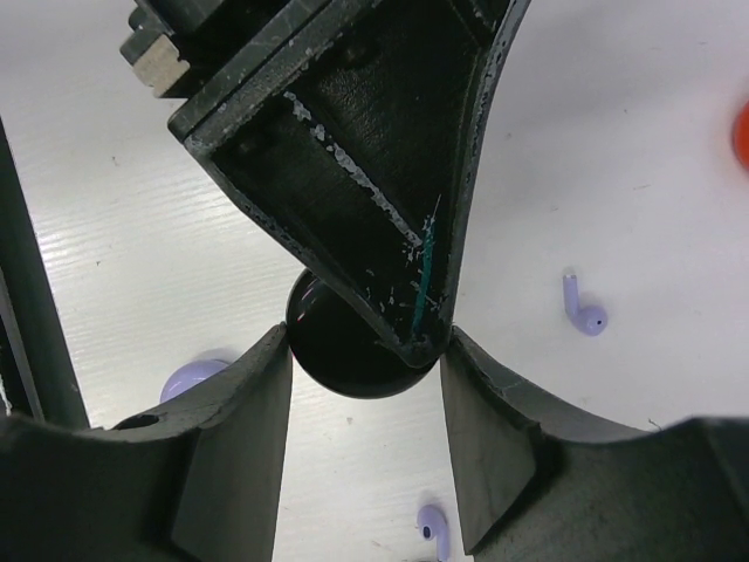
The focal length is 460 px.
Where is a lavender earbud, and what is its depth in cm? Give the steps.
Location: (589, 319)
Edges: (562, 286), (600, 332)
Span in pixels = sqrt((600 - 562)^2 + (332 - 286)^2) = 60 px
Physical span: about 2.8 cm
Distance from the camera = focal length * physical span / span in pixels = 460 * 2.8 / 60 = 21.5 cm
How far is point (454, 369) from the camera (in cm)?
11.7
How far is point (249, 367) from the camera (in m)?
0.10
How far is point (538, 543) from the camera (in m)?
0.07
